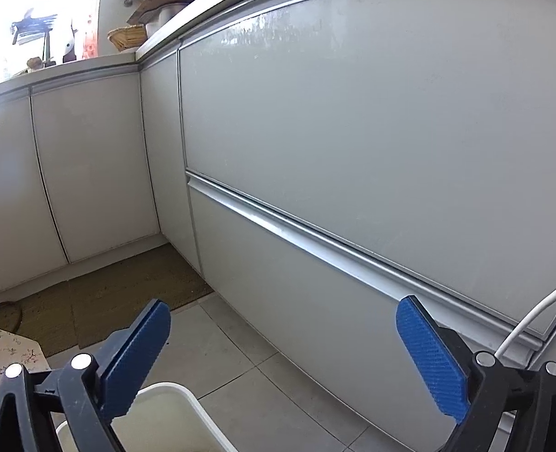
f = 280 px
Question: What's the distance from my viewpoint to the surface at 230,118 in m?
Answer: Depth: 0.437 m.

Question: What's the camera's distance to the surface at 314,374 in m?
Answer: I'd estimate 0.484 m.

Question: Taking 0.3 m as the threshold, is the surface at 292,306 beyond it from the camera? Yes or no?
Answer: yes

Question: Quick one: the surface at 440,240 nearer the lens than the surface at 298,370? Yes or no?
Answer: yes

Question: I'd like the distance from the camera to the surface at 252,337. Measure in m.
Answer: I'd estimate 0.704 m.

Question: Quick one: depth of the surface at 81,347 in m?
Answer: The depth is 0.609 m.

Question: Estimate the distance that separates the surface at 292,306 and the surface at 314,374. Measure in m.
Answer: Close to 0.155 m.

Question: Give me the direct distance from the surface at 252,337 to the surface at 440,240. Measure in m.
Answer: Roughly 0.590 m.

